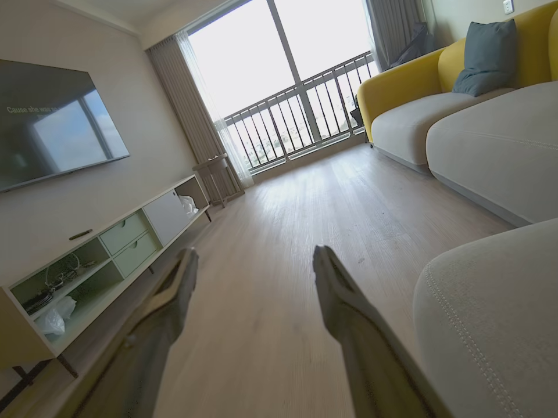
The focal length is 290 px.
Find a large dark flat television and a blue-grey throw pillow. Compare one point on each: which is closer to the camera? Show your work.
Large dark flat television: pixel (21, 116), depth ~ 161.7 cm
Blue-grey throw pillow: pixel (483, 57), depth ~ 140.6 cm
Comparison: 140.6 < 161.7
Closer to the camera: blue-grey throw pillow
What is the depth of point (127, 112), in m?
2.665
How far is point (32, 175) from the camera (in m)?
1.557
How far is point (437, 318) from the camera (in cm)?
39.4
